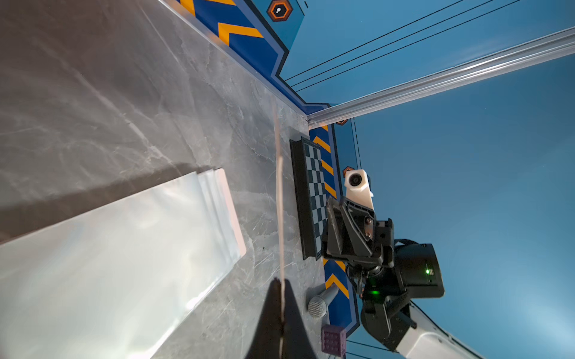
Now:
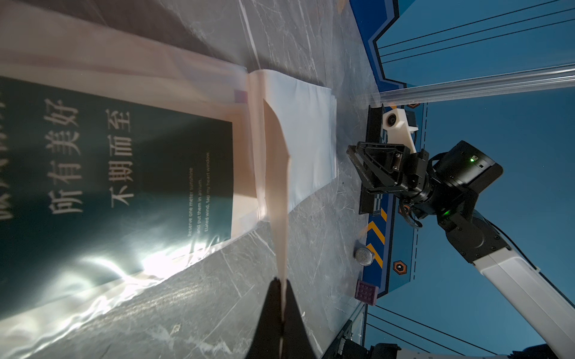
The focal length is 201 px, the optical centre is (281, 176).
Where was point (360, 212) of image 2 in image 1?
[304, 257]
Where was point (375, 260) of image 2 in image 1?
[339, 293]
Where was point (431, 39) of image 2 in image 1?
[332, 64]
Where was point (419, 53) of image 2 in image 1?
[327, 78]
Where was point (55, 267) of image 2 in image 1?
out of view
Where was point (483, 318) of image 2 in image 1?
[453, 332]
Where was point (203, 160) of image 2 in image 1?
out of view
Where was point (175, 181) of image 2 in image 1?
out of view
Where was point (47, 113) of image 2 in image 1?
out of view
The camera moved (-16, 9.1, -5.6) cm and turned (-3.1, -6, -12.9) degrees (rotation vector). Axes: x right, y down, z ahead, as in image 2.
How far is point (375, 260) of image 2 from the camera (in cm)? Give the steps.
In image 1: (339, 293)
Lens distortion: small, but non-square pixels can throw off triangulation
Depth by eye ≈ 76.3 cm
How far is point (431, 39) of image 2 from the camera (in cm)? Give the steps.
In image 1: (332, 64)
Lens distortion: small, but non-square pixels can throw off triangulation
Depth by eye ≈ 54.1 cm
